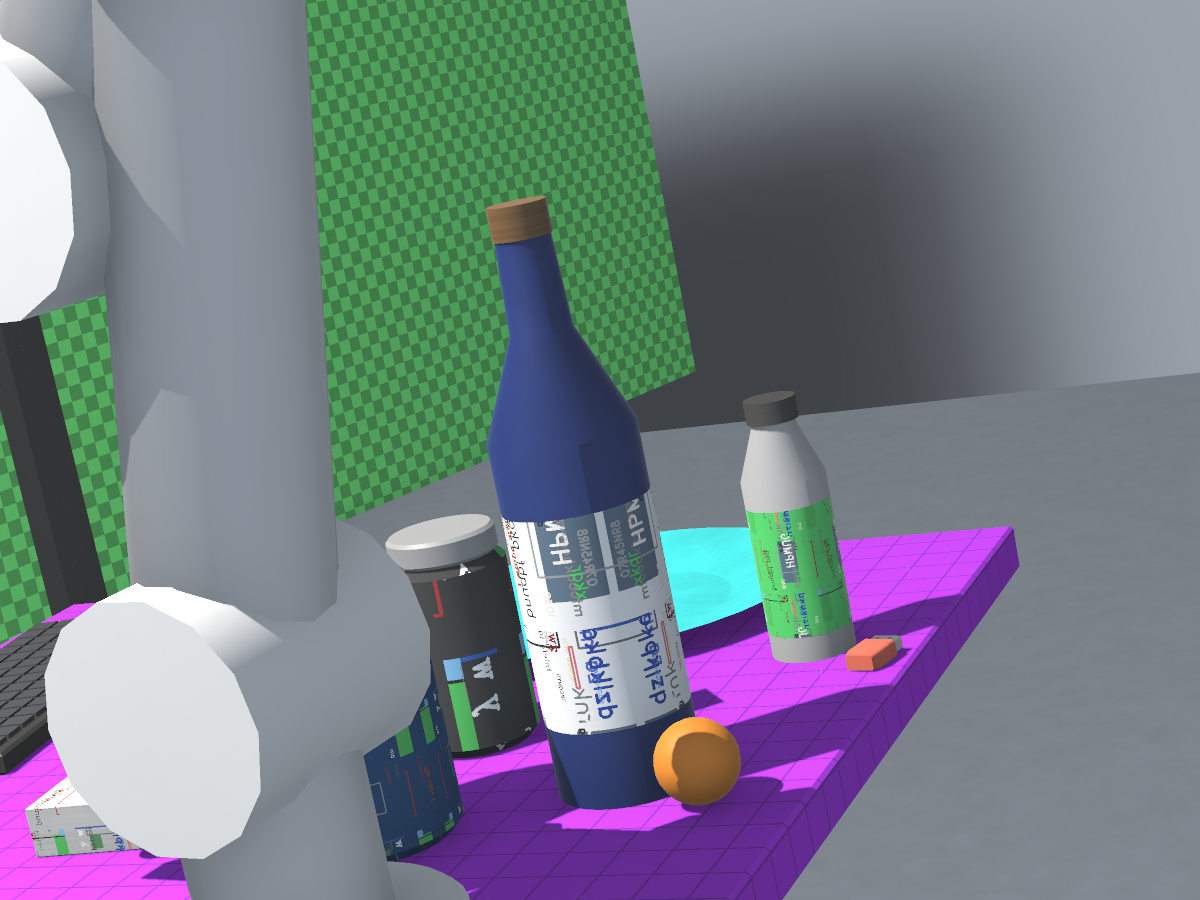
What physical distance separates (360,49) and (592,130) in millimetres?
929

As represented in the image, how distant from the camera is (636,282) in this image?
691.6 centimetres

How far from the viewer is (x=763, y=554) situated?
52.27 inches

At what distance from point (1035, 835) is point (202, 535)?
242.7 cm

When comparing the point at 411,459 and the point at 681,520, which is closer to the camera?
the point at 681,520

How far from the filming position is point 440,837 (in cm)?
115.9

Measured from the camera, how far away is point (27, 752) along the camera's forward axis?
144.7 cm

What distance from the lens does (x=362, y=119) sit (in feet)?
19.937

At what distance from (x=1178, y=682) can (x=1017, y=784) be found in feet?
1.409

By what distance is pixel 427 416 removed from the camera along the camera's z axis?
6241 millimetres

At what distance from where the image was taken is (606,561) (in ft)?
3.727

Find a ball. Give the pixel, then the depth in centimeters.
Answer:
[697,761], 112.1 centimeters

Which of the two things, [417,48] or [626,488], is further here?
[417,48]

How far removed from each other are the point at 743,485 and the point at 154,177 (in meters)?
0.534

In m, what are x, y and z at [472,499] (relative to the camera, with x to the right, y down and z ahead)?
(-0.324, 0.126, 5.952)

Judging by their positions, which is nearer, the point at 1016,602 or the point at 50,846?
the point at 50,846

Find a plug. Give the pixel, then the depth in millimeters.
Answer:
(873, 653), 1291 millimeters

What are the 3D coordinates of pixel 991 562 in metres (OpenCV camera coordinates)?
(0.247, 0.071, 1.474)

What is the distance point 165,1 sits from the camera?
84.8 cm
